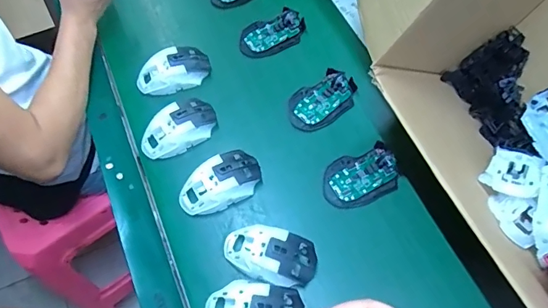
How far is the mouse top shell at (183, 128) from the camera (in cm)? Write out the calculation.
Edge pixels: (141, 149), (213, 108)
Actual size ≈ 12.1 cm
Size in pixels = sqrt((213 - 141)^2 + (149 - 108)^2) = 83 px
Focal length ≈ 440 px
Distance from the camera = focal length * actual size / size in pixels = 440 * 12.1 / 83 = 64.1 cm
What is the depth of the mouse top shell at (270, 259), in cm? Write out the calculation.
Edge pixels: (224, 240), (316, 268)
Actual size ≈ 12.0 cm
Size in pixels = sqrt((316 - 224)^2 + (268 - 240)^2) = 96 px
Distance from the camera = focal length * actual size / size in pixels = 440 * 12.0 / 96 = 55.0 cm
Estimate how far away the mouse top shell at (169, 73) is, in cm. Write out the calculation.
Edge pixels: (136, 81), (209, 59)
Actual size ≈ 11.9 cm
Size in pixels = sqrt((209 - 136)^2 + (81 - 59)^2) = 76 px
Distance from the camera = focal length * actual size / size in pixels = 440 * 11.9 / 76 = 68.9 cm
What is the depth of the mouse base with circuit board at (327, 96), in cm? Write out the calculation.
Edge pixels: (291, 123), (353, 78)
Actual size ≈ 11.6 cm
Size in pixels = sqrt((353 - 291)^2 + (123 - 78)^2) = 77 px
Distance from the camera = focal length * actual size / size in pixels = 440 * 11.6 / 77 = 66.3 cm
